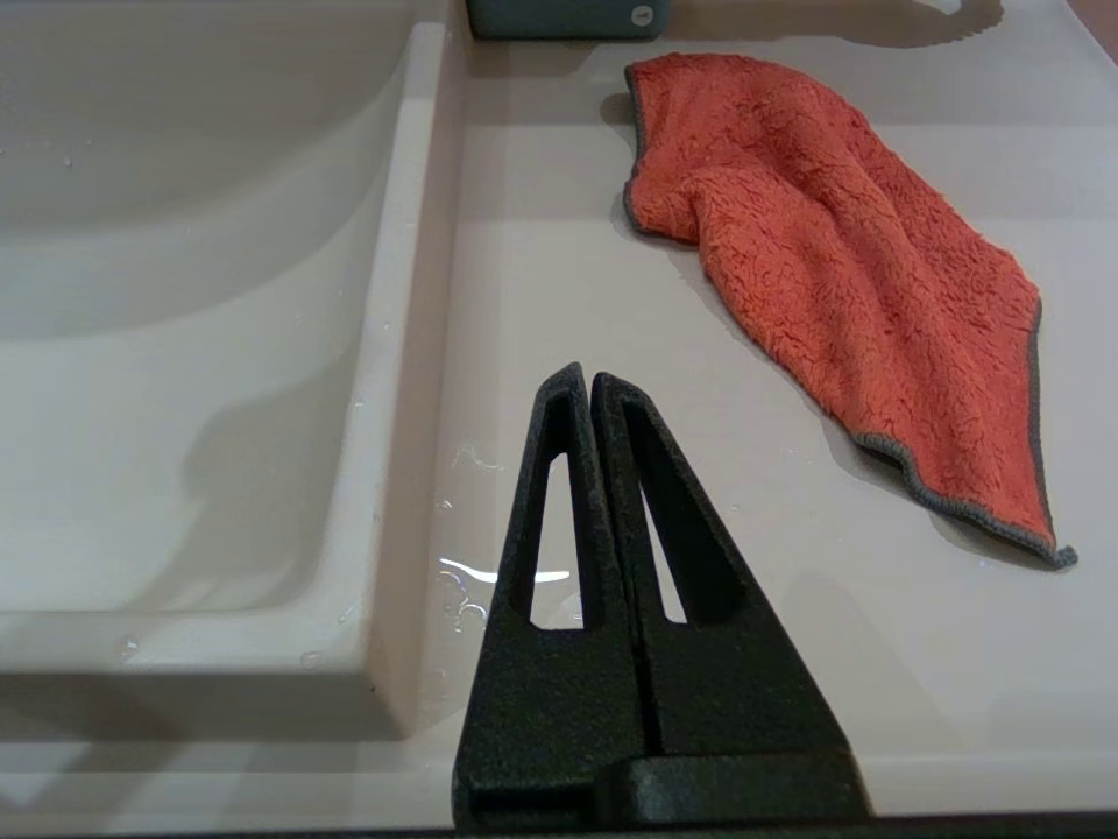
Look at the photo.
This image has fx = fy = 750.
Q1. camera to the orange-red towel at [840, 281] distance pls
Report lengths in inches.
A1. 11.9 in.

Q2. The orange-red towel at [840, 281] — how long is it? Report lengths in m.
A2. 0.248 m.

